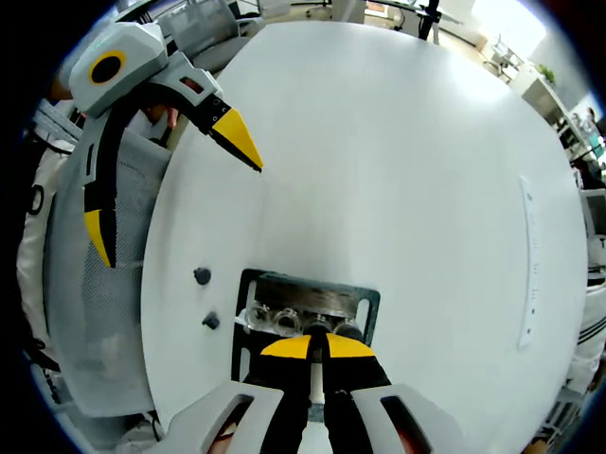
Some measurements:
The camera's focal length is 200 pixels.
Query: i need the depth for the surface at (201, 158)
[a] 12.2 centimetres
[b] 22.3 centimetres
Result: b
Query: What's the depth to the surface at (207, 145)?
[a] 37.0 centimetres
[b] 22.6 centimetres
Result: b
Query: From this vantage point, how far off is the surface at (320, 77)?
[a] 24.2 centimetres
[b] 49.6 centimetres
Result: a
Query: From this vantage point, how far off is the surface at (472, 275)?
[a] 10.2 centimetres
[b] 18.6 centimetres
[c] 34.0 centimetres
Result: b
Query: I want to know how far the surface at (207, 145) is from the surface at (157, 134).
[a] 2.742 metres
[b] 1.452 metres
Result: b
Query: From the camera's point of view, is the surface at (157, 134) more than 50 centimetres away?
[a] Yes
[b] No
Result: a
